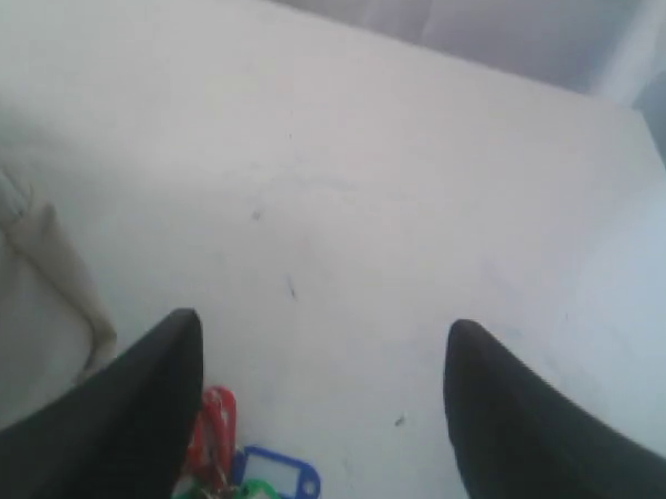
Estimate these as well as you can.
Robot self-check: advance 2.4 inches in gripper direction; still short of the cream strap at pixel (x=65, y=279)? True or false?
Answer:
True.
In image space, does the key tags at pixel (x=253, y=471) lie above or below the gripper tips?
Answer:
Below.
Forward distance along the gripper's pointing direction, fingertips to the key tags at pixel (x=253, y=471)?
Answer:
Approximately 12.1 centimeters.
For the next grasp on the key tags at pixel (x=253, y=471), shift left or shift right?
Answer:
Left.
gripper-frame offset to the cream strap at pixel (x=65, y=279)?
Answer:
Left by 13.0 centimeters, down by 5.8 centimeters, forward by 14.8 centimeters.
